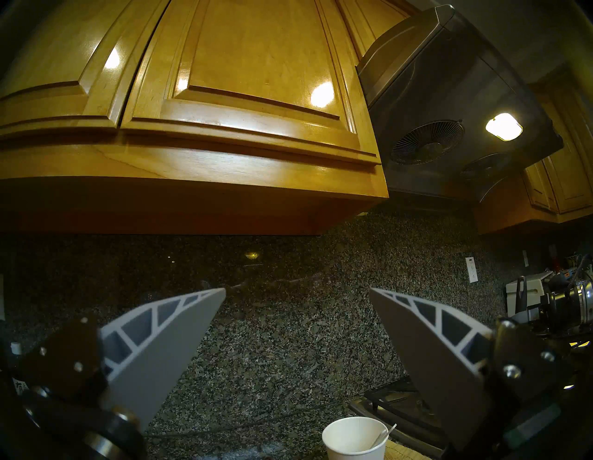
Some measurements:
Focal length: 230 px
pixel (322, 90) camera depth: 389 millimetres.
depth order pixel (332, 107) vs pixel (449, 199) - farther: Pixel (449, 199).
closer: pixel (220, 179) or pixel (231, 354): Pixel (220, 179).
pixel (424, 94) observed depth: 430 millimetres.
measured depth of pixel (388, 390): 505 millimetres.
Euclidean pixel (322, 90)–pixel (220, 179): 256 millimetres.
